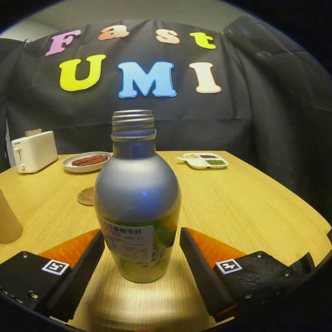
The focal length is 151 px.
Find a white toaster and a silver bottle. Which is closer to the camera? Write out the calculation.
White toaster: pixel (33, 151), depth ≈ 47.2 cm
Silver bottle: pixel (138, 198), depth ≈ 8.6 cm
Comparison: 8.6 < 47.2
Closer: silver bottle
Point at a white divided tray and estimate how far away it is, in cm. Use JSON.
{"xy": [204, 160], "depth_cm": 48.3}
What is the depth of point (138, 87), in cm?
68.8
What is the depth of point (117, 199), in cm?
8.7
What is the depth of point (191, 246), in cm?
10.8
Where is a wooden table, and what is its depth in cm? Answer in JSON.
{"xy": [251, 207], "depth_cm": 24.0}
